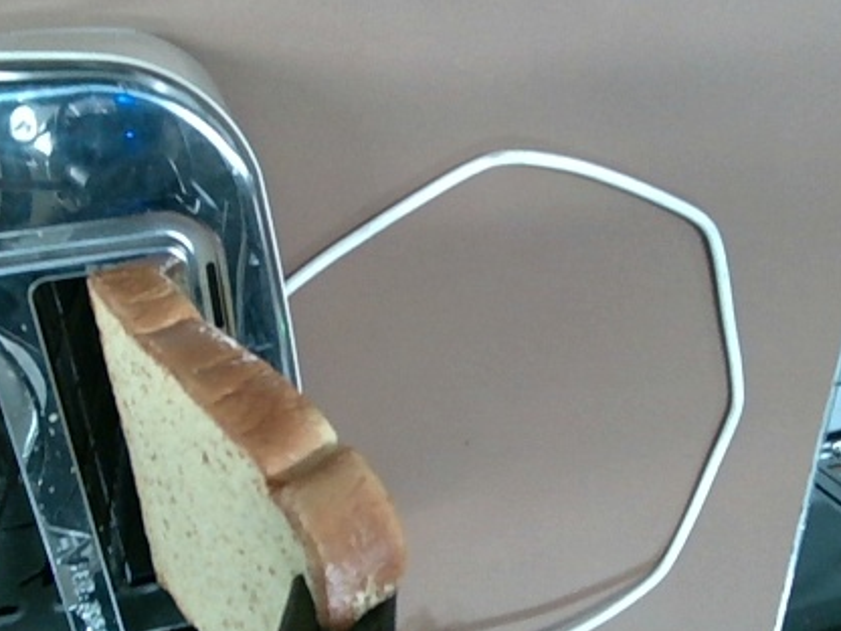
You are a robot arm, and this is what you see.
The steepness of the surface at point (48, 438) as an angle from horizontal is 2 degrees.
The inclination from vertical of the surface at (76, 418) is 53 degrees.
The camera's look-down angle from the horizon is 62 degrees.
